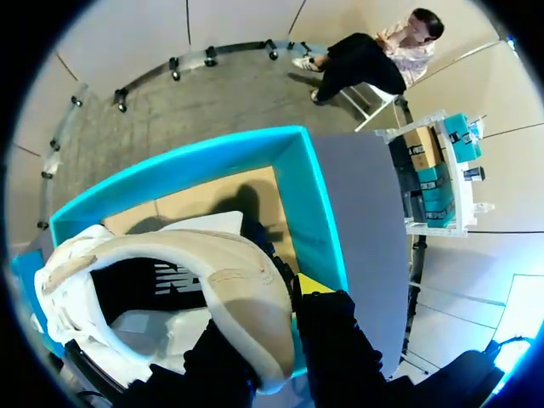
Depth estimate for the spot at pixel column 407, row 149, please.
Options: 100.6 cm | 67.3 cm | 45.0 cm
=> 100.6 cm
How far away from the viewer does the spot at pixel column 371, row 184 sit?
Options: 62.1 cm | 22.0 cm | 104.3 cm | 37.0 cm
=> 37.0 cm
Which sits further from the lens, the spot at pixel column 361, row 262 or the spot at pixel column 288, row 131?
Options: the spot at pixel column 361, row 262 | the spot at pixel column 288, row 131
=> the spot at pixel column 361, row 262
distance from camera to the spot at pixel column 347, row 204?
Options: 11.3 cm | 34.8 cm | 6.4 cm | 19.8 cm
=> 34.8 cm
